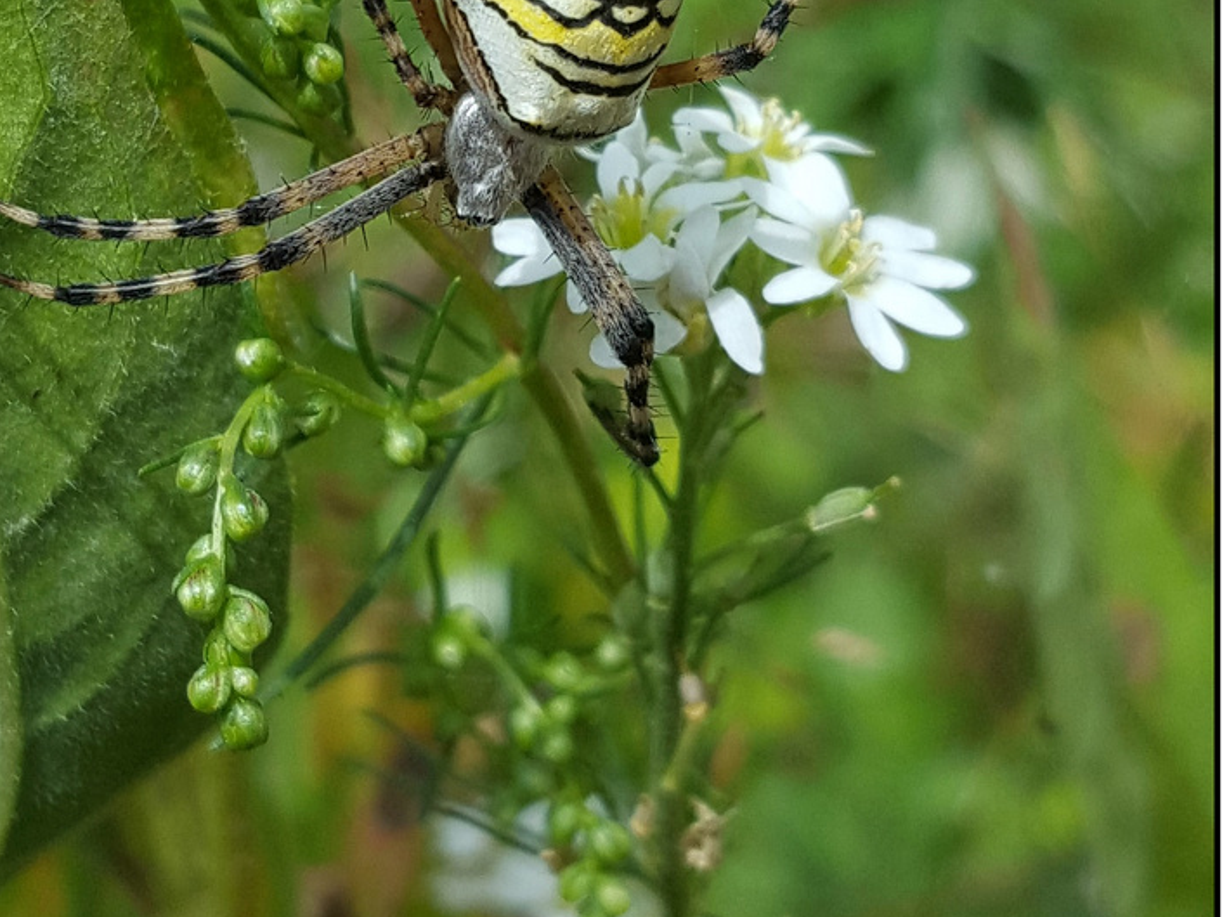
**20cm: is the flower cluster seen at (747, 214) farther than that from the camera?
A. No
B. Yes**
A. No

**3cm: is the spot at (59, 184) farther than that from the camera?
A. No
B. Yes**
B. Yes

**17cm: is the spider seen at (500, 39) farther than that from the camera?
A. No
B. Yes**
A. No

